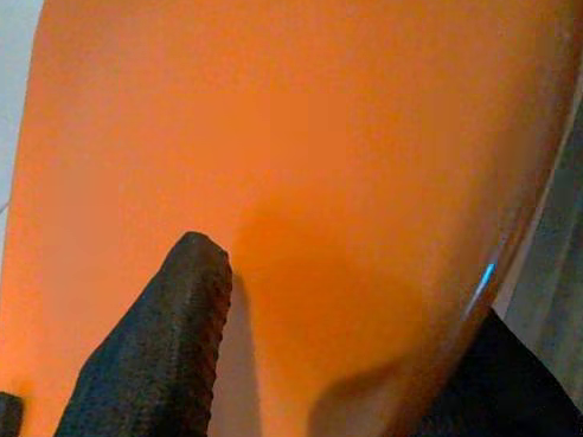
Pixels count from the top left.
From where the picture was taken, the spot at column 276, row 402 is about 0.090 m away.
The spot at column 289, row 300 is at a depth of 0.095 m.
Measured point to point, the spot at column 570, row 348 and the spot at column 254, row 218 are 0.120 m apart.
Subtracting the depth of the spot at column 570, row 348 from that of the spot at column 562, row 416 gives -0.098 m.
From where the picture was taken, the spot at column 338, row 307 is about 0.083 m away.
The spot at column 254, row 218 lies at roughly 0.111 m from the camera.
